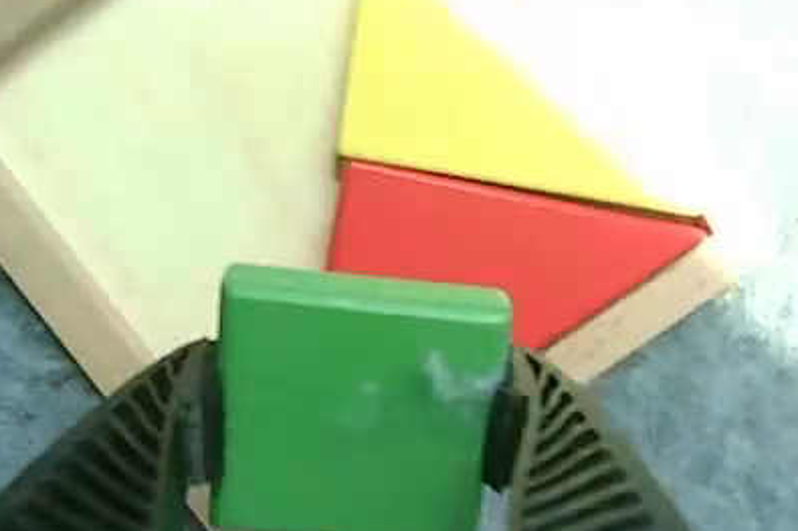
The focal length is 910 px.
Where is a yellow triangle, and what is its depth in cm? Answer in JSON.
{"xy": [437, 101], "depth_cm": 16.4}
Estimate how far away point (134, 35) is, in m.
0.168
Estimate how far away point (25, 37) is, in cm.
16.5
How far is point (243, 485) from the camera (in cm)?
12.1
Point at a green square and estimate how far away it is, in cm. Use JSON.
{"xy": [356, 378], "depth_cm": 11.9}
